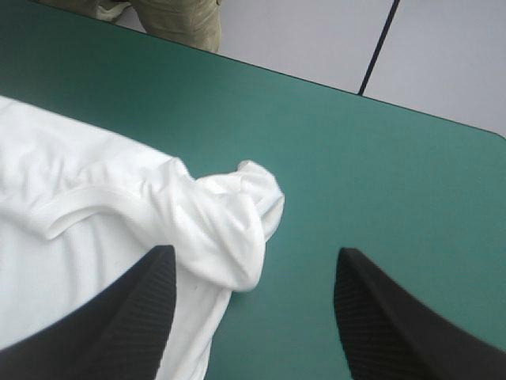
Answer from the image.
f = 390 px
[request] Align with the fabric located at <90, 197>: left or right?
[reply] Left
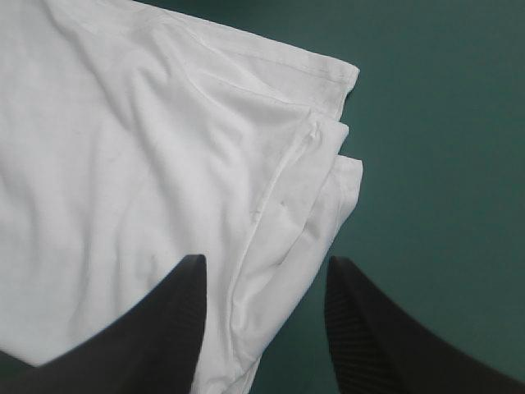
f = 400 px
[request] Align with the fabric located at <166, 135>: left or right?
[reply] Left
